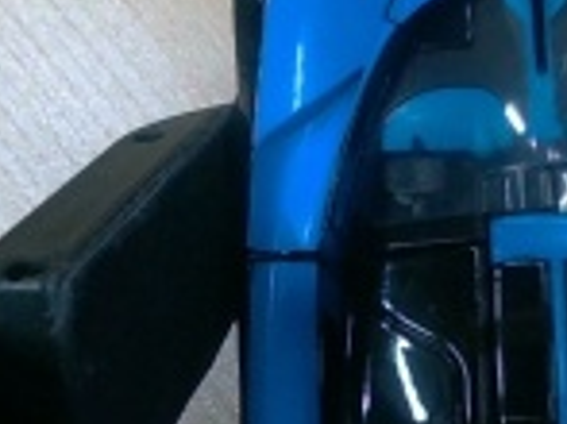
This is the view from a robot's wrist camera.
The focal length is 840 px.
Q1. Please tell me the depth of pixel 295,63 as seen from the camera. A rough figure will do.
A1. The depth is 3 inches.

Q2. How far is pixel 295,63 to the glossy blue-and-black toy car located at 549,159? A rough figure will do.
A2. About 1 inch apart.

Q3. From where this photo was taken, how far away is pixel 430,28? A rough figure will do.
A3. 4 inches.

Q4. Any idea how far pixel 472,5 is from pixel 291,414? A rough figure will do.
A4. Somewhere around 2 inches.

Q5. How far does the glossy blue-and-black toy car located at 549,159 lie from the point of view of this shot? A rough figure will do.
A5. Maybe 3 inches.

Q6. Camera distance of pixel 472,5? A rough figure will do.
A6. Looks like 3 inches.

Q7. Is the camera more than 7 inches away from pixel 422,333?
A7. no

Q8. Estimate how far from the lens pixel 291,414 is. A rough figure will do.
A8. I'd estimate 3 inches.

